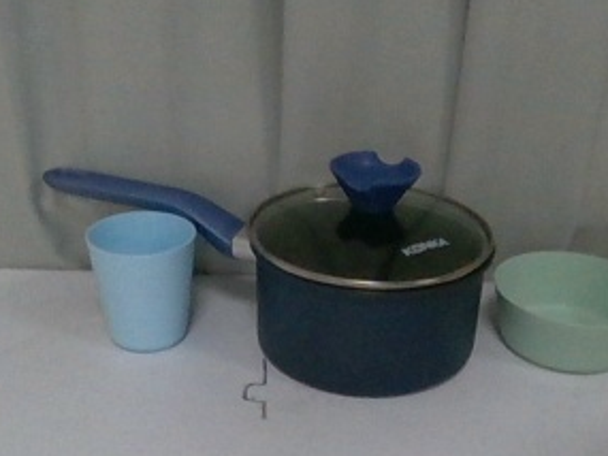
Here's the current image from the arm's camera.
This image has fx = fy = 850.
### What distance is the point at x=547, y=363 from the camera at?
60.2cm

### Range to the point at x=1, y=416?
53.6cm

### depth from camera for the point at x=308, y=437
52.5cm

### From where this photo was taken, how far away is the point at x=267, y=50?
61.9cm

